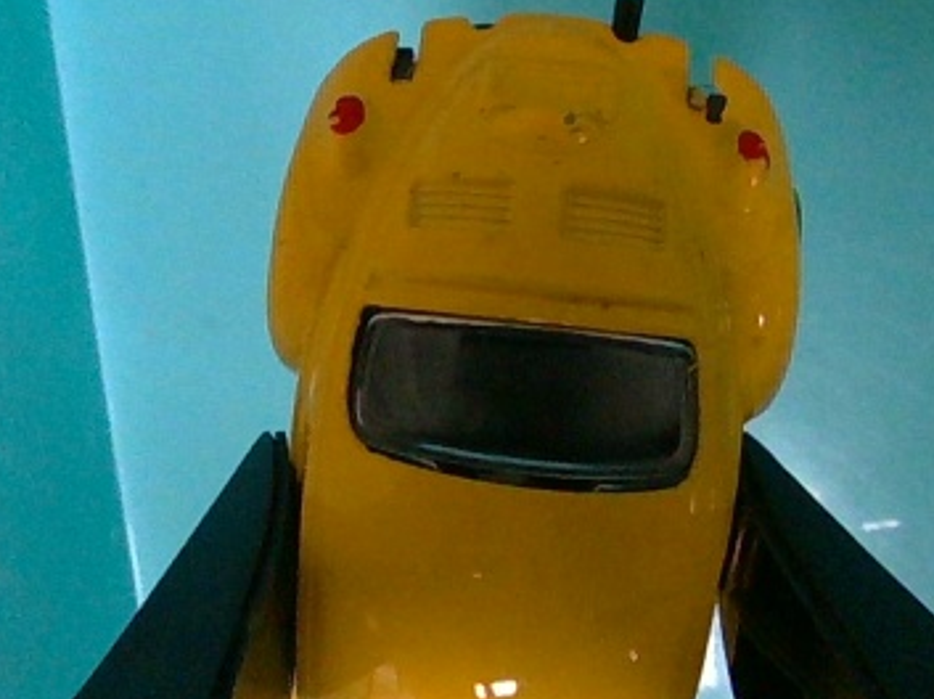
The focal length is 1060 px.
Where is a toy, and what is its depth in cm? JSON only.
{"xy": [522, 446], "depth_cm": 7.9}
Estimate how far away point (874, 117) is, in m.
0.175
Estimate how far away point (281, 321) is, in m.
0.090
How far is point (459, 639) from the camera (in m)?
0.080
